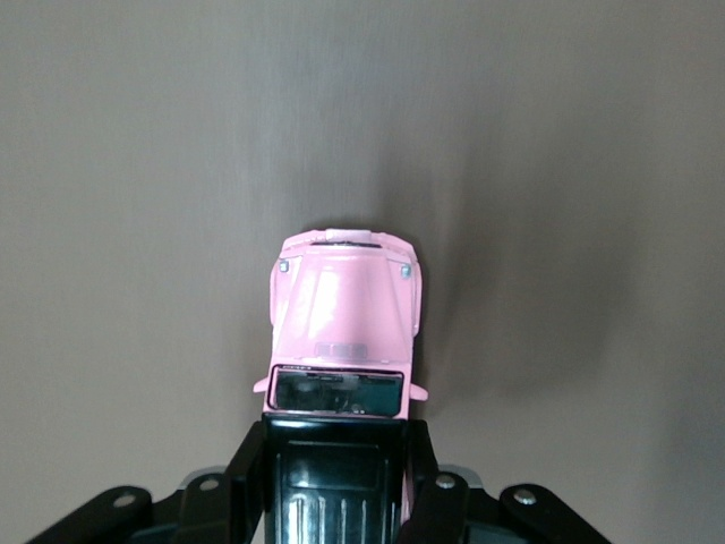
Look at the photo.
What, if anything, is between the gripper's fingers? A pink and black toy car
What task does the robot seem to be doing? Picking up or placing an object
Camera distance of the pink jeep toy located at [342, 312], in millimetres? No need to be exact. 136
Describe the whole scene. A pink toy vehicle with a black roof is seen from above, with black gripper fingers on either side of its rear part. It is over a plain grey surface with a soft shadow to the right. Nothing else is on the visible part of the surface.
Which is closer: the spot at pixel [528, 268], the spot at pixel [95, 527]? spot at pixel [95, 527]
